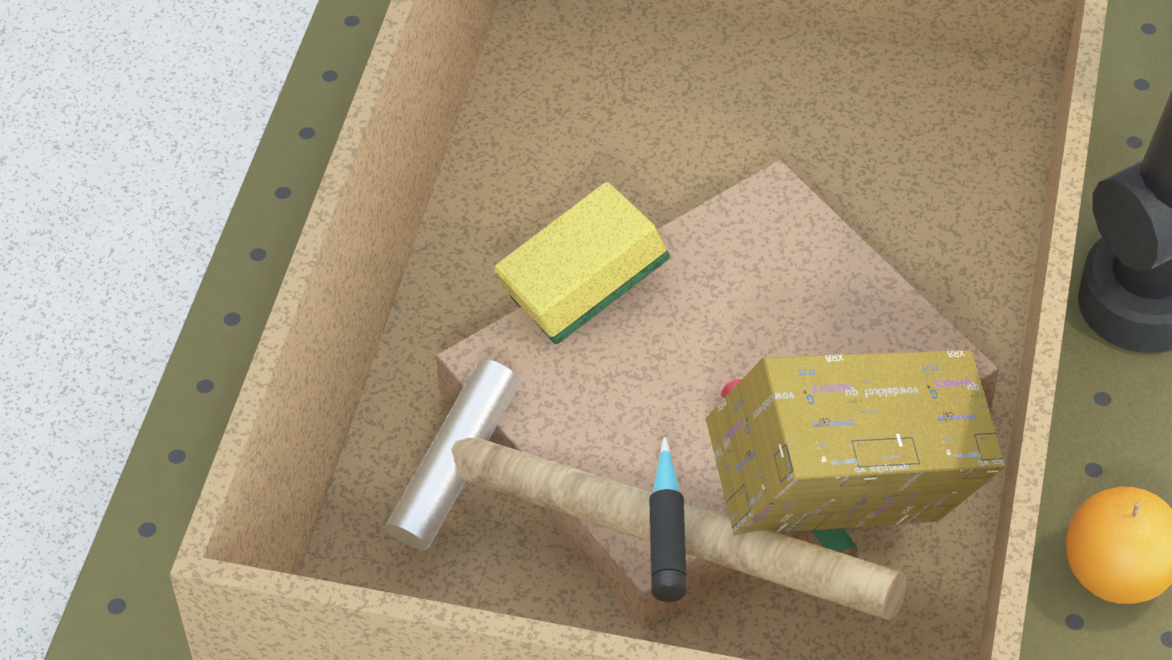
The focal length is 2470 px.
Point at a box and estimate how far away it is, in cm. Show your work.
Location: (853, 440)
Edge pixels: (713, 448), (994, 429)
Span in the image = √((994 - 713)² + (448 - 429)²) = 282 px
True span ≈ 14.4 cm
Depth = focal length · true span / span in the image = 2470 · 14.4 / 282 = 126.1 cm
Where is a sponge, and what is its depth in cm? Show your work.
Location: (582, 262)
Edge pixels: (522, 307), (643, 215)
Span in the image = √((643 - 522)² + (307 - 215)²) = 152 px
True span ≈ 8.7 cm
Depth = focal length · true span / span in the image = 2470 · 8.7 / 152 = 141.4 cm
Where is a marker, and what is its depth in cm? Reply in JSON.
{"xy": [667, 533], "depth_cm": 126.4}
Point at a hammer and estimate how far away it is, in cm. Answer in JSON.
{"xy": [613, 506], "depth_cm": 130.7}
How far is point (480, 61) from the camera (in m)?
1.61
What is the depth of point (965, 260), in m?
1.50
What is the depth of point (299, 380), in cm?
130.4
